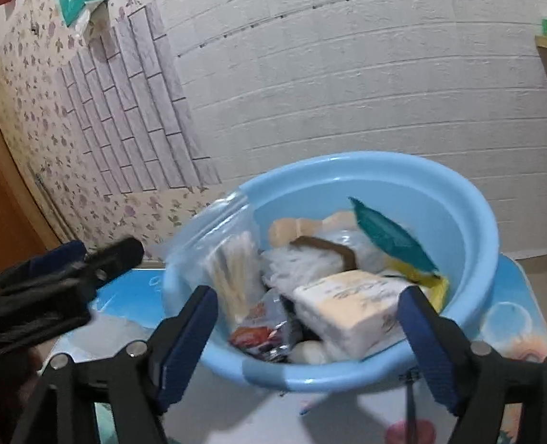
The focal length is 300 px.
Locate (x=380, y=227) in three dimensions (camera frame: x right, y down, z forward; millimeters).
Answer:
(74, 4, 195)

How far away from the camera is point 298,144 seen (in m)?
0.721

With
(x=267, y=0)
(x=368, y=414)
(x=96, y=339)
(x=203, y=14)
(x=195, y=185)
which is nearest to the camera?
(x=368, y=414)

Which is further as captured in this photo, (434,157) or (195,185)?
(195,185)

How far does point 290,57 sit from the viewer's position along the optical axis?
1.930 ft

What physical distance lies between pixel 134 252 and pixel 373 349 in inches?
5.87

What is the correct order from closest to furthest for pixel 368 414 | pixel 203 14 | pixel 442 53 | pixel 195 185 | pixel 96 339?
pixel 368 414
pixel 96 339
pixel 442 53
pixel 203 14
pixel 195 185

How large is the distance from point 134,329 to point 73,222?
1570mm

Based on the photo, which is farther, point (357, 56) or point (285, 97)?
point (285, 97)

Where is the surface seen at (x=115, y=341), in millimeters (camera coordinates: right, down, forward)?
(-174, 129, 267)

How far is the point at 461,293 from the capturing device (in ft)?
0.412

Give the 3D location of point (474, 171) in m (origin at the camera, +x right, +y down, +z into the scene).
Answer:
(0.492, -0.124, 0.592)

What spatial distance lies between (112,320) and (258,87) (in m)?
0.590

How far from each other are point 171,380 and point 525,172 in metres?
0.823

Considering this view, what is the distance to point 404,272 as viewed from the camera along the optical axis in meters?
0.188

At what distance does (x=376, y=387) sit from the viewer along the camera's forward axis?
185mm

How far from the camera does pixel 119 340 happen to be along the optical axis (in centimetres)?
26.6

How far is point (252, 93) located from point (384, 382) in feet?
2.200

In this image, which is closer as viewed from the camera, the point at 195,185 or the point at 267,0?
the point at 267,0

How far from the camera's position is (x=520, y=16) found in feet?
1.074

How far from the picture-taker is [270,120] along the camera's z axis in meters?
0.706

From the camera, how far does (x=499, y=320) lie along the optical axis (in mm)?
182

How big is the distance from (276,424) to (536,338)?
218 millimetres
